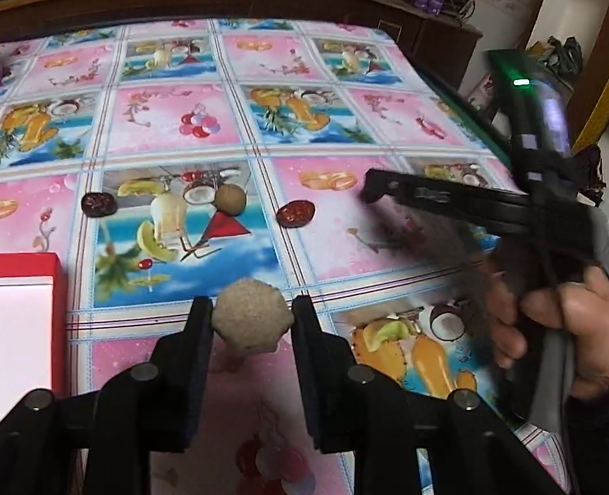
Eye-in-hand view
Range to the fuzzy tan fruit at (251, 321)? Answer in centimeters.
11.7 cm.
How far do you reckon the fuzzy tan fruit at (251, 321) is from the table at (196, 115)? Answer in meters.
Around 0.274 m, point to point.
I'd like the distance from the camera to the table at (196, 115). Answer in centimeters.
I'd say 32.4 cm.
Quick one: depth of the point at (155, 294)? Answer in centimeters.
I'd estimate 20.0 cm.
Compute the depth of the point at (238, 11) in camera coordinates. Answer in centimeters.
The camera is 103.9 cm from the point at (238, 11).
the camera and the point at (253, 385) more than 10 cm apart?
yep
